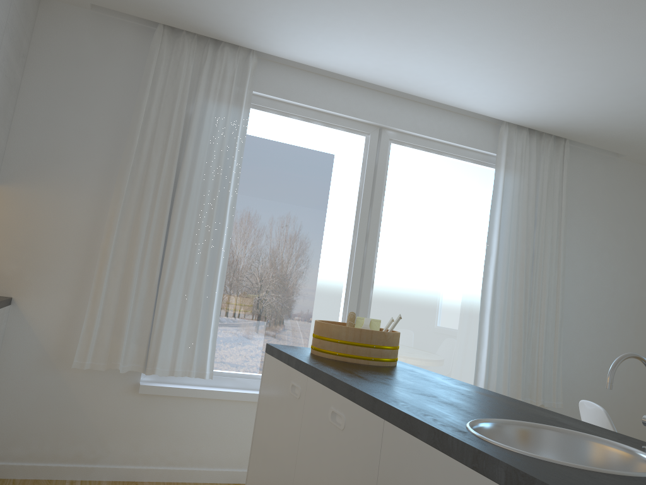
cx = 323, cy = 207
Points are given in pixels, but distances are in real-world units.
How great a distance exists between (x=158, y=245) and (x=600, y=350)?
3575 mm

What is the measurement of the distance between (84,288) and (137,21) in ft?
5.46

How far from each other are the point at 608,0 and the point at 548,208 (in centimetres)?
212

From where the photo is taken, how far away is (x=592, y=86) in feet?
11.4

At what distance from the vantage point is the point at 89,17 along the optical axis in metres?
3.40

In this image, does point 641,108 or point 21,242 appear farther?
point 641,108

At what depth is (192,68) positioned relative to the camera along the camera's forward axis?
11.6ft

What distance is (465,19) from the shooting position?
290 centimetres

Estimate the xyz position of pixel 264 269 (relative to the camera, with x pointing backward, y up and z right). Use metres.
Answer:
(-3.71, -0.41, -0.39)

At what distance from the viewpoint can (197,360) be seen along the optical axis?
11.0 feet

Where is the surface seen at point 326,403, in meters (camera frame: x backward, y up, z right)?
(-1.78, -0.62, 0.01)

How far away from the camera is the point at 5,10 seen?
2.63 metres

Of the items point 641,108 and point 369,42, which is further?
point 641,108

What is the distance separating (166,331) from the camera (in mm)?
3248

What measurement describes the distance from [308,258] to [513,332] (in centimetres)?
164

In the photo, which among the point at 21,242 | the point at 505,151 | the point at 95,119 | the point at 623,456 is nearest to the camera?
the point at 623,456

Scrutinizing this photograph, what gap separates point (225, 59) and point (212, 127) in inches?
18.4

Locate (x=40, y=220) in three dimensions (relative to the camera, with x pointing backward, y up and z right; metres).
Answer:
(-3.19, -0.08, -1.61)

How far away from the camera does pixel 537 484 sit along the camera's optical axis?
91 centimetres

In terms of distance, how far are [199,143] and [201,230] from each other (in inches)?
21.3

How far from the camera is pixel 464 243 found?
4.28 m

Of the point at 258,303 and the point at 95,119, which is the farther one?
the point at 258,303

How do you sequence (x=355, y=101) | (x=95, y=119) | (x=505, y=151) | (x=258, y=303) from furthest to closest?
(x=505, y=151) > (x=355, y=101) > (x=258, y=303) > (x=95, y=119)
